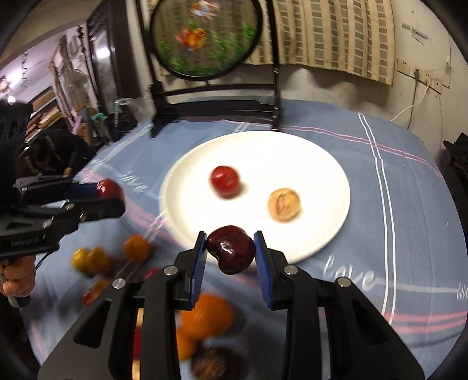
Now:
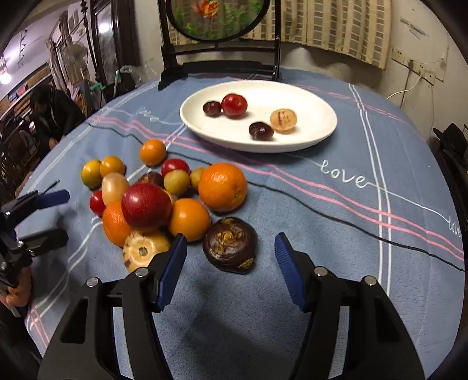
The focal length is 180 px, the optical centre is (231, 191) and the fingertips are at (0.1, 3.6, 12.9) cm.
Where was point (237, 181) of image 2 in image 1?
[223, 320]
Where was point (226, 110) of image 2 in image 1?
[216, 188]
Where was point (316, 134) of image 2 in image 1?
[325, 228]
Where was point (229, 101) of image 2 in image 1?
[218, 178]
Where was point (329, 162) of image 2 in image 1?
[336, 257]
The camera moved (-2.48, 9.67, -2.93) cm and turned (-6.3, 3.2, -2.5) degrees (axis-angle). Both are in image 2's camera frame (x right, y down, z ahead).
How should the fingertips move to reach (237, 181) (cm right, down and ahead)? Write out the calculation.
In image 1: (223, 320)
Lens distortion: too large to triangulate
Estimated depth: about 15.3 cm
Right of the camera = (x - centre x) * depth / focal length = (237 - 231) * 15.3 / 180 = 0.5 cm
Down from the camera = (y - centre y) * depth / focal length = (181 - 191) * 15.3 / 180 = -0.8 cm
From the fingertips = (right, down, depth) - fingertips = (0.5, -0.8, 15.3) - (0.1, 3.6, 12.9) = (0.4, -4.4, 2.4) cm
If I closed now, would that point be between the fingertips? no
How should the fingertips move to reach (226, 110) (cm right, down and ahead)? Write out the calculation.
In image 1: (216, 188)
Lens distortion: too large to triangulate
Estimated depth: about 26.3 cm
Right of the camera: about -0.8 cm
Down from the camera: about -12.6 cm
From the fingertips = (right, down, depth) - fingertips = (-0.8, -12.6, 26.3) - (0.1, 3.6, 12.9) = (-0.9, -16.2, 13.4) cm
If I closed now, would that point be between the fingertips? no
